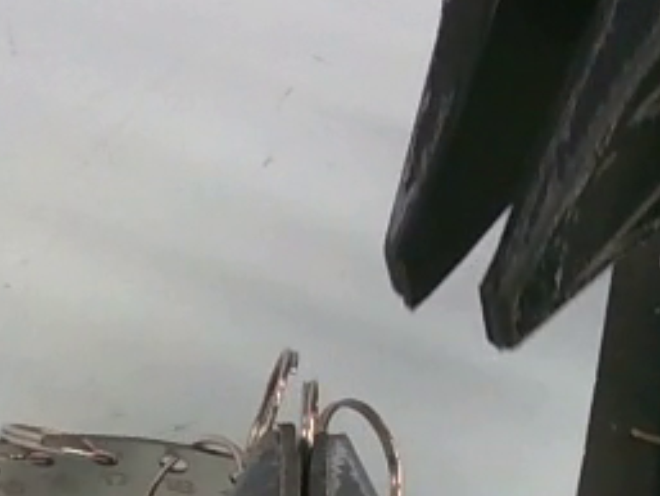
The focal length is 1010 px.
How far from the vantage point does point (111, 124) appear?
46.1cm

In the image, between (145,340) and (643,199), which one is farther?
(145,340)

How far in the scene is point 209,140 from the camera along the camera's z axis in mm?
467

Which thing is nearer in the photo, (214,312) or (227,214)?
(214,312)

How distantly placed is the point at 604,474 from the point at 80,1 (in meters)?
0.36

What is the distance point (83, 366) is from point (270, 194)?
133 mm

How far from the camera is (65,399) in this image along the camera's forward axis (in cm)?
33.3

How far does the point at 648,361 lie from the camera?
0.44m

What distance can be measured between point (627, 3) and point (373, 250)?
292mm

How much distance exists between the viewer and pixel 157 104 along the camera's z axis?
18.97 inches

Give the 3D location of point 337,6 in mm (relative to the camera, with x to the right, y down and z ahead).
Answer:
(4, -140, 599)

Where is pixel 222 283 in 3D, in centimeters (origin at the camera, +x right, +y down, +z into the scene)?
(-4.3, 1.5, 39.5)

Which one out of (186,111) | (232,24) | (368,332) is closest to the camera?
(368,332)

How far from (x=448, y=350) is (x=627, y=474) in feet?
0.28

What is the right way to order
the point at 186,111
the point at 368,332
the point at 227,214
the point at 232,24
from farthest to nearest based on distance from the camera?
the point at 232,24 > the point at 186,111 > the point at 227,214 > the point at 368,332

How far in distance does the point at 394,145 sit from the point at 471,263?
8.6 cm

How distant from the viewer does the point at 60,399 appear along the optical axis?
13.12 inches

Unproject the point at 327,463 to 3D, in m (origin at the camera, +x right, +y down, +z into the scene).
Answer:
(0.000, 0.028, 0.126)

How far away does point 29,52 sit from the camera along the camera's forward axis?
49.1cm

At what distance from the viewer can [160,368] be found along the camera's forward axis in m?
0.35

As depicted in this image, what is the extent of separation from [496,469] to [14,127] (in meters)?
0.25

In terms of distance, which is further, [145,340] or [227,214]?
[227,214]

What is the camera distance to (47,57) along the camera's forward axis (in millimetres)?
490
